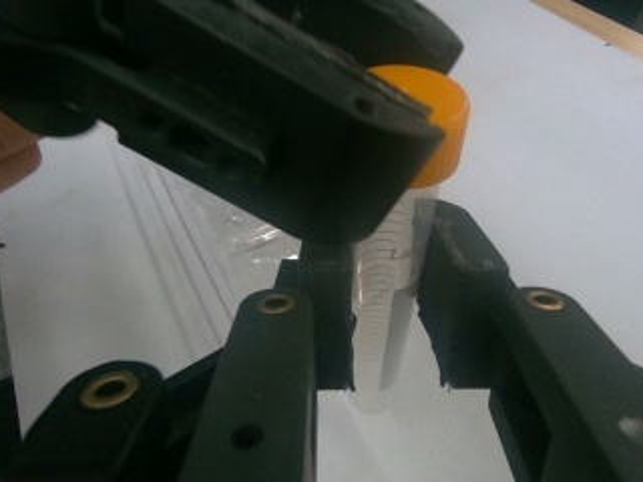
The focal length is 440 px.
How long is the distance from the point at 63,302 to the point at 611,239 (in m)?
0.28

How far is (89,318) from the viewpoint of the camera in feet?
0.66

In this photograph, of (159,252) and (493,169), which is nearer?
(159,252)

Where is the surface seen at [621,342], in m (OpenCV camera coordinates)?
(0.138, 0.047, 0.190)

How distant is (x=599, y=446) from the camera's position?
4.3 cm

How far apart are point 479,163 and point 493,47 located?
165 mm

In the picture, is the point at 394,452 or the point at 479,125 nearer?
the point at 394,452

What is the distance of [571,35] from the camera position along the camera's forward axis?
39.0cm

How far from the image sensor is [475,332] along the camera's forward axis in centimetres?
7.9

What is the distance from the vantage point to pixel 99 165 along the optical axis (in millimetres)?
267

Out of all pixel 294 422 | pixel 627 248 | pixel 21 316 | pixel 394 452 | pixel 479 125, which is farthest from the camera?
pixel 479 125

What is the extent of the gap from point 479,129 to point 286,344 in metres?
0.27

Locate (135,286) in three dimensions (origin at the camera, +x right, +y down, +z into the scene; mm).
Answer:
(-88, 21, 213)

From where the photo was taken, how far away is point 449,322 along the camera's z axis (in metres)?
0.08

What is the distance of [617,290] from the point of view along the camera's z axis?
208 mm

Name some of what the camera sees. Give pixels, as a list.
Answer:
- tube [400, 250]

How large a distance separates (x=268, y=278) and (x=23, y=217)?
138mm

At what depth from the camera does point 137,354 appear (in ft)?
0.62
